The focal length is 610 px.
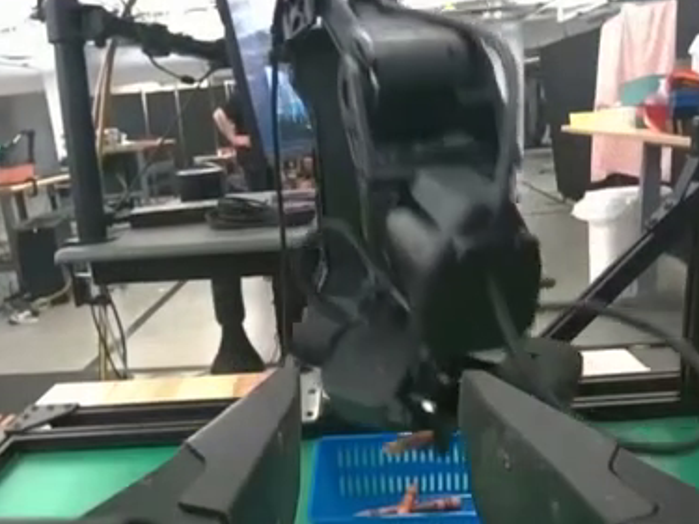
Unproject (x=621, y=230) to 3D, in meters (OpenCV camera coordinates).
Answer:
(1.374, -0.158, 3.110)

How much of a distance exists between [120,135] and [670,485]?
4953 millimetres

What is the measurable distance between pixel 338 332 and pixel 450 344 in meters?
0.133

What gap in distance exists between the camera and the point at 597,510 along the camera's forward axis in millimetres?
61

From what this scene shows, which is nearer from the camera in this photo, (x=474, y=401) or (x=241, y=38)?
(x=474, y=401)

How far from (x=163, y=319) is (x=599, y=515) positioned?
3.606 m

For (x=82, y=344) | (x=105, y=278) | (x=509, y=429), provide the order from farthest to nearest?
(x=82, y=344) → (x=105, y=278) → (x=509, y=429)

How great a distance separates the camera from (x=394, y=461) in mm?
511

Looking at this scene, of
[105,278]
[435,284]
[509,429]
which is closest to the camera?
[509,429]

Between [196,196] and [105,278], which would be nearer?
[105,278]

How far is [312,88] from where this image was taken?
529 mm

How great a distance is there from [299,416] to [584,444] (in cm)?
4.0

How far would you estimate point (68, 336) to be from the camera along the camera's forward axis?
3398mm

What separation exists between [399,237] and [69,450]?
0.510m

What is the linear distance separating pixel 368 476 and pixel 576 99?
4.502m

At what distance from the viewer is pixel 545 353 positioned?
341mm

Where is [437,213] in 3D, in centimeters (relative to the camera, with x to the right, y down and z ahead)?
(3.8, -2.1, 27.1)

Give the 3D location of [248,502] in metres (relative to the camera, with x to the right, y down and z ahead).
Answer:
(-0.011, 0.026, 0.063)

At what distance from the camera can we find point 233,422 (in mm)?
80

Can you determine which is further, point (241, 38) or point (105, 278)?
point (105, 278)

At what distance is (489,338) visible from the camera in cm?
28.0

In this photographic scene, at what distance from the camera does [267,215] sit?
3.477ft

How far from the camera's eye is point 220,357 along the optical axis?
108.36 inches
